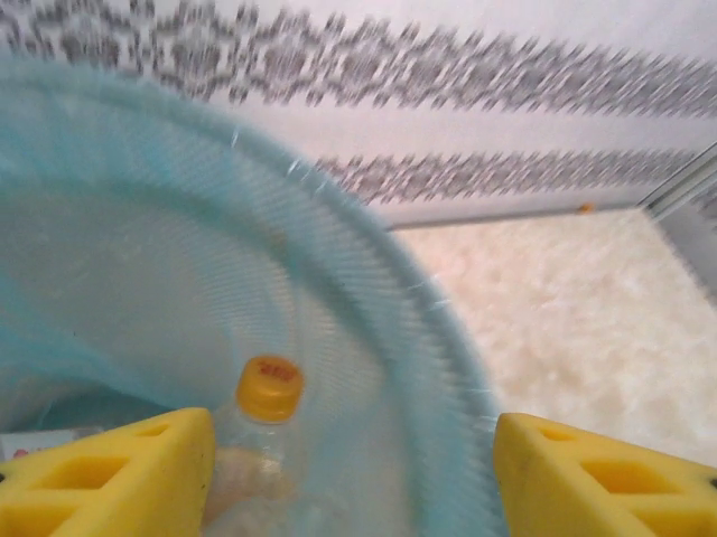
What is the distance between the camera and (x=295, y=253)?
15.8 cm

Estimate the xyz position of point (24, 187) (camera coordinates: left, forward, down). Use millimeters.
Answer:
(118, 157, -31)

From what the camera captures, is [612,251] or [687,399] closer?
[687,399]

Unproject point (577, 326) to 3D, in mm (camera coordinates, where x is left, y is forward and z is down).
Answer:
(-280, 542, 67)

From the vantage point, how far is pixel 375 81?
350mm

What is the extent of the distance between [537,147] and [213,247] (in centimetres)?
45.2

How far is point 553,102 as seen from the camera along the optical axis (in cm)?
44.9

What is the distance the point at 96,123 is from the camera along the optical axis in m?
0.149

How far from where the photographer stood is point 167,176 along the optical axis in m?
0.159

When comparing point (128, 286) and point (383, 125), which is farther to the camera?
point (383, 125)

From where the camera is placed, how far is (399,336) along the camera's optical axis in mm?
138

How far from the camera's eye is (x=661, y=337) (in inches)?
22.79

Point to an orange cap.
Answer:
[269, 392]

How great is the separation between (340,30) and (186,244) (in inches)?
8.16

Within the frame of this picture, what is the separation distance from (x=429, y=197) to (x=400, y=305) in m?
0.412

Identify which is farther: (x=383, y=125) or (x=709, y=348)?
(x=709, y=348)

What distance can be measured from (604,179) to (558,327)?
26.2 centimetres

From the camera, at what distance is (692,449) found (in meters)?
0.498
